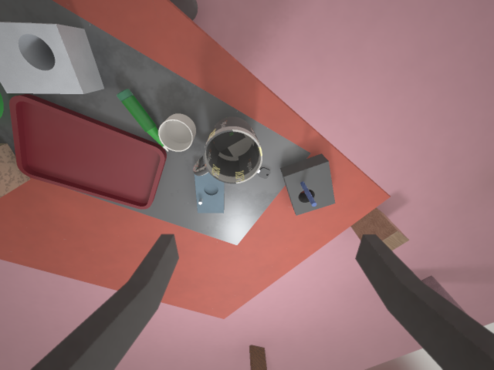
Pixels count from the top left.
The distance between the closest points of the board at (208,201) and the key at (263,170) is 1.5 in.
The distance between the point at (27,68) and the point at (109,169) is 5.8 in.
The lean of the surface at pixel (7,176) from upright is 0 deg.
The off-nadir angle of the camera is 33 deg.
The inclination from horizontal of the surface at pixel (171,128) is 0 deg.
